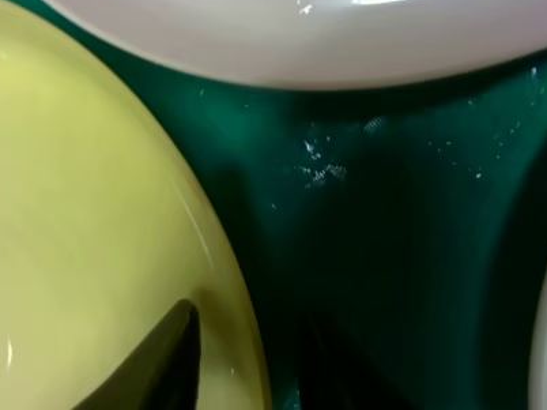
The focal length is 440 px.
### How far forward of the tool tip is the white plate at (297, 3), along the tool axis?
Approximately 2.5 cm

### Where does the teal tray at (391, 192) sit relative to the end effector, in its frame, along all three axes?
3.0 cm to the right, then 2.7 cm up, then 0.9 cm forward

### Along the gripper's forward direction, how far do the fingertips have left to the pale yellow-green plate at (19, 233)?
Approximately 2.5 cm

### State the lateral offset of the white plate at (297, 3) with respect to the gripper tips.
1.1 cm to the right

### Gripper needs to face the pale yellow-green plate at (19, 233). What's the shift across and up/down?
5.9 cm to the left, then 0.7 cm up

